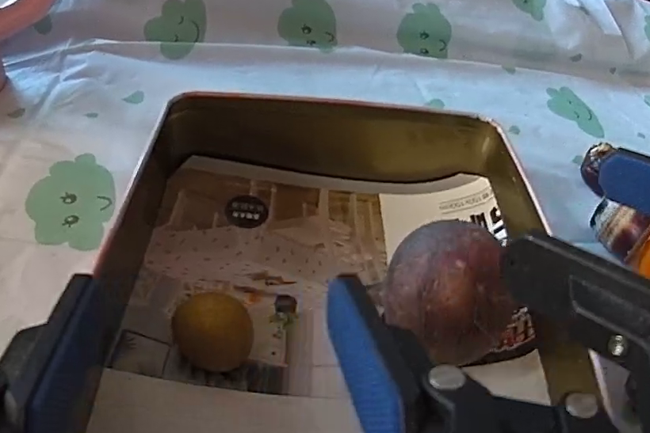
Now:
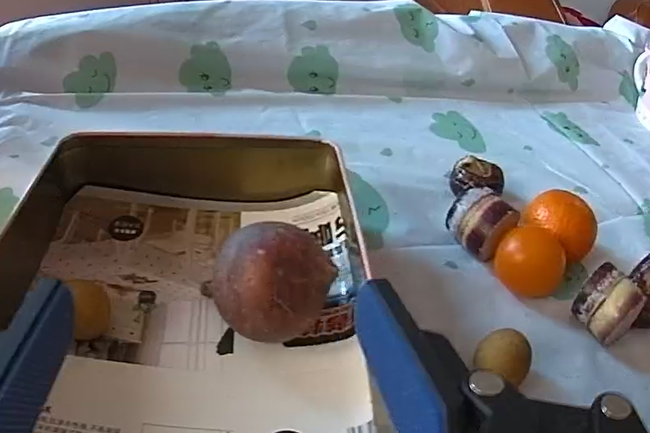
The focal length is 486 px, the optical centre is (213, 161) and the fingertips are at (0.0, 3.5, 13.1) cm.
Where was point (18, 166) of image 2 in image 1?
[99, 128]
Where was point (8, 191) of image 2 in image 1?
[89, 159]
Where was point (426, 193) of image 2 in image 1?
[559, 180]
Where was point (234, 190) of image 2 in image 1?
[369, 167]
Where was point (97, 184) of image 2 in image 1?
[206, 154]
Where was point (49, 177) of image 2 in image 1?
[158, 148]
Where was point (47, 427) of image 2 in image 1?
out of view
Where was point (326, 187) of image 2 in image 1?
[477, 170]
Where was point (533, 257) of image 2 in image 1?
out of view
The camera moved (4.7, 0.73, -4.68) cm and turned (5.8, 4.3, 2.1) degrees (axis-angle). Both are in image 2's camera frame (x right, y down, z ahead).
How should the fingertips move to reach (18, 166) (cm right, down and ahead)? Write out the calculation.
Match in image 1: (99, 128)
Lens distortion: too large to triangulate
Estimated depth ≈ 31.5 cm
Right of the camera ≈ -13.4 cm
Down from the camera ≈ 0.3 cm
From the fingertips = (right, down, depth) − fingertips = (-13.4, 0.3, 31.5) − (0.0, 3.5, 13.1) = (-13.4, -3.2, 18.4) cm
Is that point where the fingertips would close? no
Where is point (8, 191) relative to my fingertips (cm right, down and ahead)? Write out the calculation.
Match in image 1: (89, 159)
Lens distortion: too large to triangulate
Estimated depth ≈ 29.1 cm
Right of the camera ≈ -13.1 cm
Down from the camera ≈ 1.9 cm
From the fingertips = (right, down, depth) − fingertips = (-13.1, 1.9, 29.1) − (0.0, 3.5, 13.1) = (-13.1, -1.6, 16.0) cm
Is that point where the fingertips would close? no
